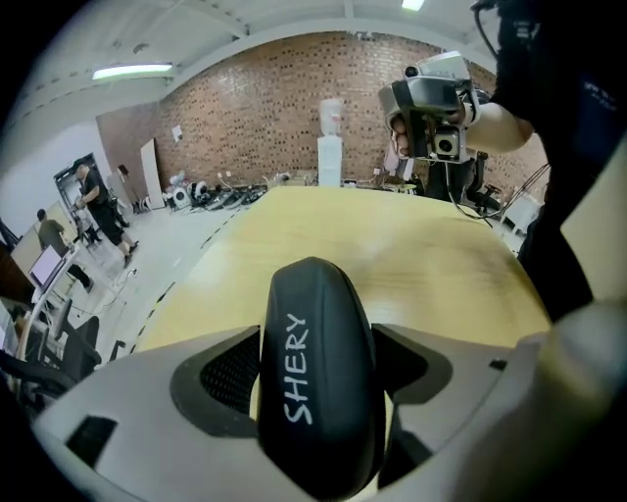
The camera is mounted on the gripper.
1. If I drew a straight line from point <302, 168> to point <395, 294>, how long would it be?
Options: 251 cm | 550 cm | 1204 cm
251 cm
2. Work out how far point <302, 168> is from the camera's viewpoint.
Options: 222 cm | 127 cm
222 cm
3. Please tell me the depth of point <395, 294> as seen from the camera.
Options: 16 cm | 99 cm | 54 cm | 30 cm
16 cm
4. What's the distance from my viewpoint to point <290, 153>?
Options: 208 cm | 751 cm | 489 cm | 319 cm
208 cm
5. How far off is point <220, 176> from whoever took this picture?
Options: 75 cm | 252 cm | 41 cm | 138 cm
252 cm
